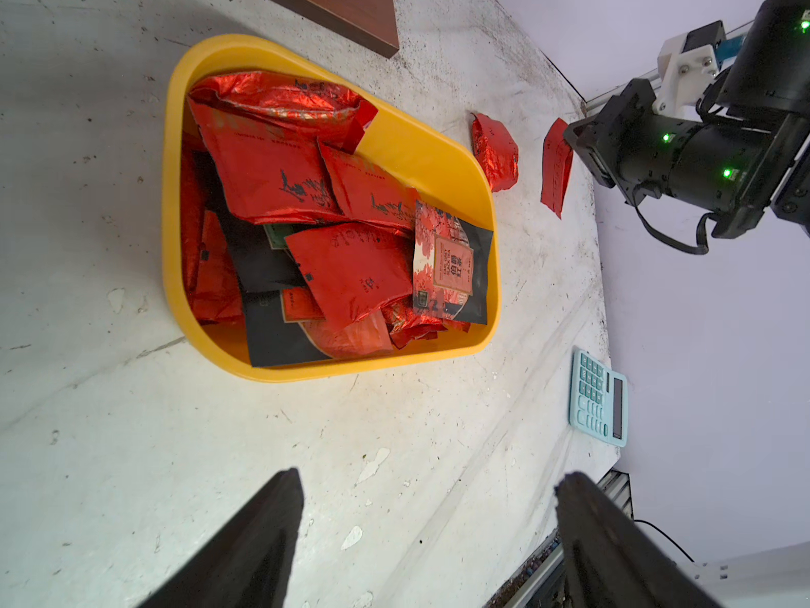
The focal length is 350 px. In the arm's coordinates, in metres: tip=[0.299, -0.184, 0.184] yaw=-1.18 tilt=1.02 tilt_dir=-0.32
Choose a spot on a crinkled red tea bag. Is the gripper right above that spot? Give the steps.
Crinkled red tea bag: at (494, 152)
Spot straight below the gripper: (230, 433)
Gap right in the image ≈ 0.239 m
Gap up in the image ≈ 0.277 m
Image right, in the arm's axes = (cos(yaw), sin(yaw)) = (cos(-1.18), sin(-1.18)) = (0.381, -0.925)
Image up, in the arm's axes = (-sin(yaw), cos(yaw)) = (0.925, 0.381)
Move = gap right * image right + gap up * image up = 0.239 * (0.381, -0.925) + 0.277 * (0.925, 0.381) = (0.347, -0.116) m
Goal = tip + move = (0.299, -0.184) + (0.347, -0.116) = (0.646, -0.300) m
Length of the move = sqrt(0.347^2 + (-0.116)^2) = 0.366 m
Lined up (within 0.02 m)? 0.366 >= 0.02, so no
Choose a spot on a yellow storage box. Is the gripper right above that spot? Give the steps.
Yellow storage box: at (174, 204)
Spot straight below the gripper: (230, 433)
Gap right in the image ≈ -0.053 m
Gap up in the image ≈ 0.093 m
Image right, in the arm's axes = (cos(yaw), sin(yaw)) = (cos(-1.18), sin(-1.18)) = (0.381, -0.925)
Image up, in the arm's axes = (-sin(yaw), cos(yaw)) = (0.925, 0.381)
Move = gap right * image right + gap up * image up = -0.053 * (0.381, -0.925) + 0.093 * (0.925, 0.381) = (0.066, 0.084) m
Goal = tip + move = (0.299, -0.184) + (0.066, 0.084) = (0.365, -0.100) m
Length of the move = sqrt(0.066^2 + 0.084^2) = 0.107 m
Lined up (within 0.02 m)? 0.107 >= 0.02, so no
